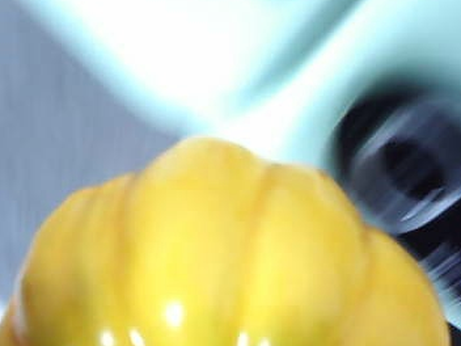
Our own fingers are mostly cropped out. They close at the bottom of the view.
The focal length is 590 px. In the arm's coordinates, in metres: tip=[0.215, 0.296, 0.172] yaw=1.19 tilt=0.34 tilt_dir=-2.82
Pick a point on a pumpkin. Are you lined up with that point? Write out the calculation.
Pumpkin: at (221, 336)
Where the gripper would land: (223, 330)
Gap right in the image ~ 0.009 m
Gap up in the image ~ 0.016 m
Image right, in the arm's axes = (cos(yaw), sin(yaw)) = (cos(1.19), sin(1.19)) = (0.372, 0.928)
Image up, in the arm's axes = (-sin(yaw), cos(yaw)) = (-0.928, 0.372)
Move = gap right * image right + gap up * image up = 0.009 * (0.372, 0.928) + 0.016 * (-0.928, 0.372) = (-0.012, 0.014) m
New position = tip + move = (0.215, 0.296) + (-0.012, 0.014) = (0.203, 0.310) m
Length of the move = sqrt((-0.012)**2 + 0.014**2) = 0.018 m
Lined up (within 0.02 m)? 0.018 < 0.02, so yes
